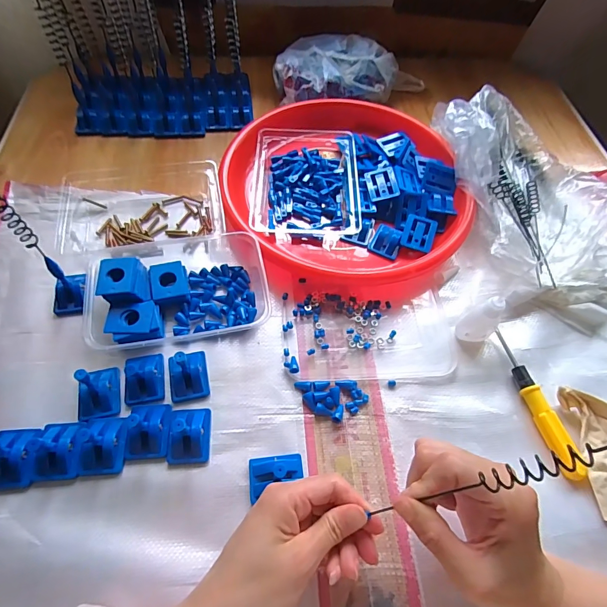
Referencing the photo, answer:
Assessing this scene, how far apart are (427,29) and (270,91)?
0.30m

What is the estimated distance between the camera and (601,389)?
14.89 inches

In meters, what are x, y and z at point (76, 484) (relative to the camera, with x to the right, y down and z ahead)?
(-0.182, 0.146, 0.311)

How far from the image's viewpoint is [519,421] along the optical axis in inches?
14.06

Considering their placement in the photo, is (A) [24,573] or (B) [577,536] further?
(B) [577,536]

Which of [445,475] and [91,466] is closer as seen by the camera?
[445,475]

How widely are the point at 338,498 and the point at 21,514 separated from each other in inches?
9.57

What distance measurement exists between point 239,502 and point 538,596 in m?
0.21

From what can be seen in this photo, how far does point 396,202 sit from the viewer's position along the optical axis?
46.7 centimetres

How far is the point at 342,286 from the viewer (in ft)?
1.39

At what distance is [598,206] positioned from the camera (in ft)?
1.38

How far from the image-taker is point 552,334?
0.40 metres

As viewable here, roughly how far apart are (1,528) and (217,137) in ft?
1.61

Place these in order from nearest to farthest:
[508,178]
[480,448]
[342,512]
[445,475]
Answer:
1. [445,475]
2. [342,512]
3. [480,448]
4. [508,178]

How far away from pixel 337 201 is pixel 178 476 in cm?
34.6

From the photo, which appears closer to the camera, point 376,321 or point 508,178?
point 376,321

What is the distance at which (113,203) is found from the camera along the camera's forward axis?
18.51 inches

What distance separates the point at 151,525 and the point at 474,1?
84.0 cm

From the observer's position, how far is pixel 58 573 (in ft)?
0.91

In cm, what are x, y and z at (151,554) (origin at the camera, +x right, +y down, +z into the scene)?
(-11.3, 18.7, 28.8)

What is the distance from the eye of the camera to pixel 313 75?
1.819 feet

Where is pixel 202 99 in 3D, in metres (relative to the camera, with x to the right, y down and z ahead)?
(-0.150, -0.304, 0.576)

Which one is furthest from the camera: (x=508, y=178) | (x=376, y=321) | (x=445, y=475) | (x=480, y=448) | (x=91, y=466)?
(x=508, y=178)
